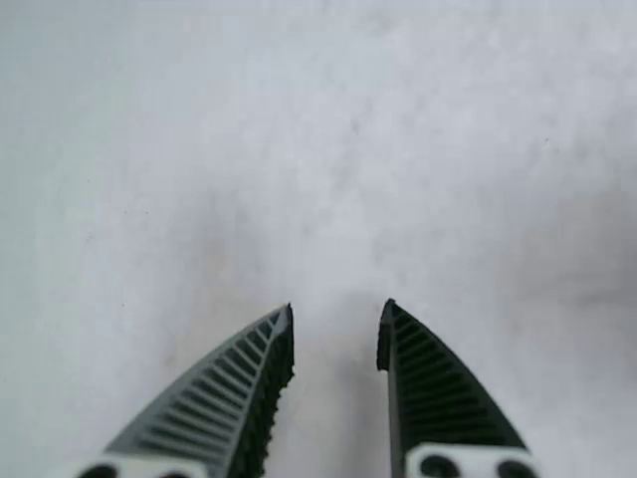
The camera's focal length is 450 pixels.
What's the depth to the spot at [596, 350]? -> about 0.114m
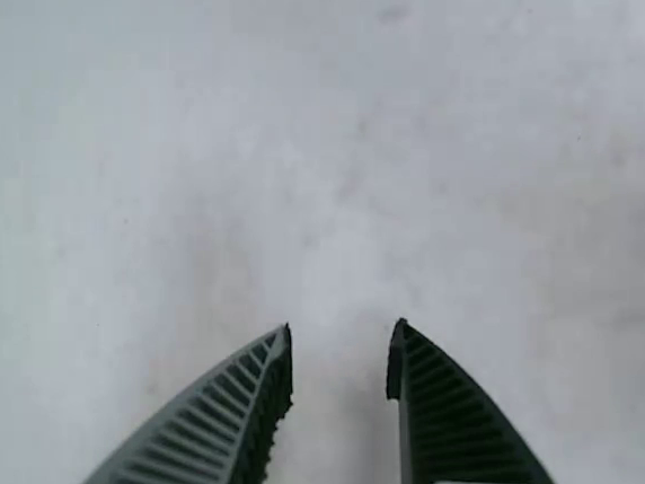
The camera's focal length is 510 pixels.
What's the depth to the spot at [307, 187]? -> about 0.159m
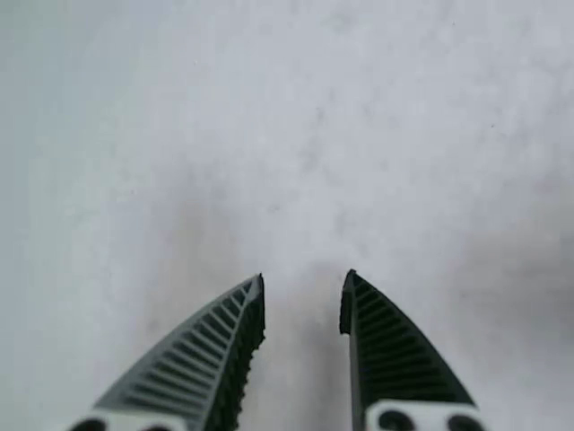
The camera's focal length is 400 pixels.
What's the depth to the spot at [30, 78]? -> about 0.238m
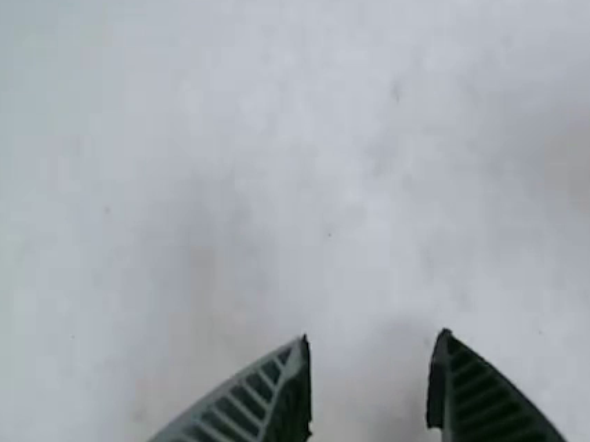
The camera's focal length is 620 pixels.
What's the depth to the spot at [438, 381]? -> about 0.111m
